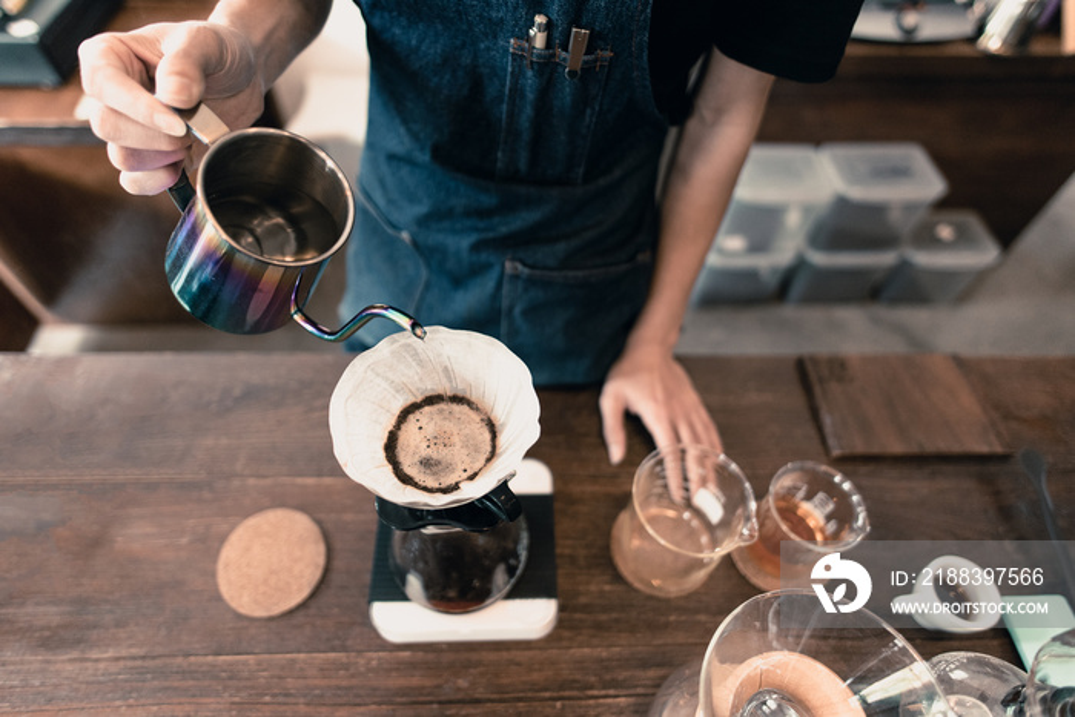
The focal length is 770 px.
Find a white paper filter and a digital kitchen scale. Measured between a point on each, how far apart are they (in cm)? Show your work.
White paper filter: at (418, 381), depth ≈ 46.6 cm
Digital kitchen scale: at (496, 616), depth ≈ 51.3 cm
Gap across the image ≈ 16.5 cm
Depth gap = 51.3 − 46.6 = 4.7 cm
Total distance = √(gap across the image² + depth gap²) = √(16.5² + 4.7²) = 17.2 cm
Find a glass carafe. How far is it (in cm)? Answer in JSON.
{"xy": [458, 550], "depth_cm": 48.8}
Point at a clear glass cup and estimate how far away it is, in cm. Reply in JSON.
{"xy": [682, 519], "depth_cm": 57.5}
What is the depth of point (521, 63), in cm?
54.1
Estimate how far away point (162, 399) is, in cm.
60.0
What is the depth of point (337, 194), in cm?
43.4
